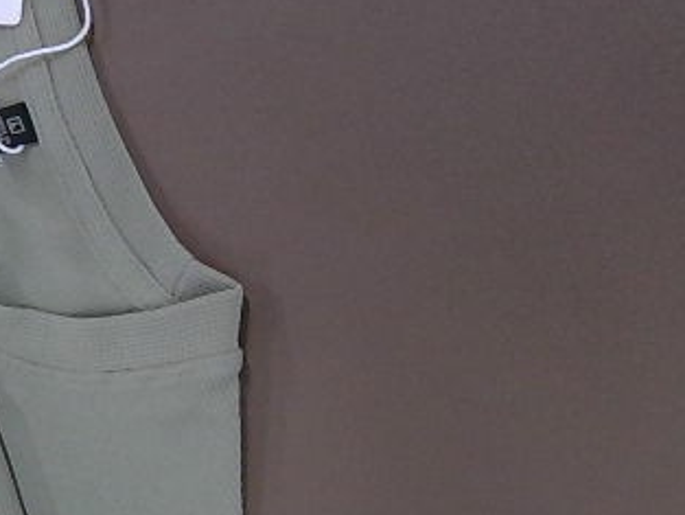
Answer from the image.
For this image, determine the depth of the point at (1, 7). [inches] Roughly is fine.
roughly 13 in
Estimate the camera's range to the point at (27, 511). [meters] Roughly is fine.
roughly 0.33 m
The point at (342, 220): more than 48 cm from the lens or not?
no
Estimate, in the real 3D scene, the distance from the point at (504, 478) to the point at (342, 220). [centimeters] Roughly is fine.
roughly 9 cm
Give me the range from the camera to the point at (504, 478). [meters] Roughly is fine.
roughly 0.30 m
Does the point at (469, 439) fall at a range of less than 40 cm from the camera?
yes
